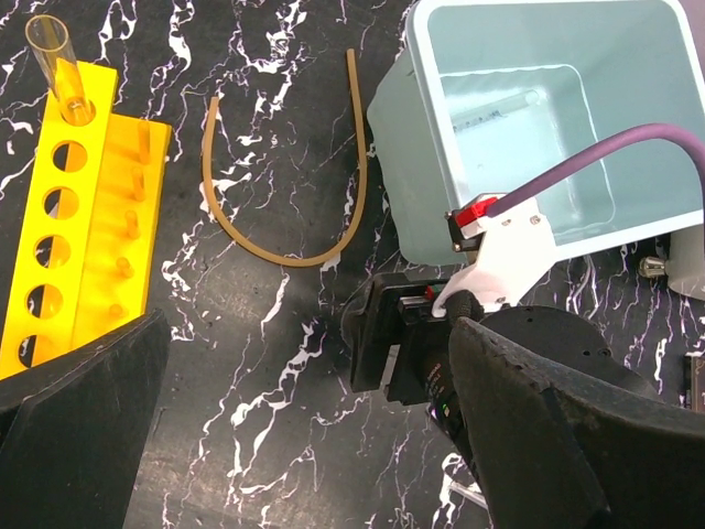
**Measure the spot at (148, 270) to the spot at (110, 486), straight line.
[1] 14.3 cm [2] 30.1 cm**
2

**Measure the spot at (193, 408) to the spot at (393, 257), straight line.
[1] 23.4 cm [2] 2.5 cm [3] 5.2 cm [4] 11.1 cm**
1

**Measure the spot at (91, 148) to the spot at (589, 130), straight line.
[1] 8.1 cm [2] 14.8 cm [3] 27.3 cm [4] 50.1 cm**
4

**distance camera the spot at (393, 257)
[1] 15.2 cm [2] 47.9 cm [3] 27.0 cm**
2

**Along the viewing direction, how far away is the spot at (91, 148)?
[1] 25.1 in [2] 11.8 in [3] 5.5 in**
2

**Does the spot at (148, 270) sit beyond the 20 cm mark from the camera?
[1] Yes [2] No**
1

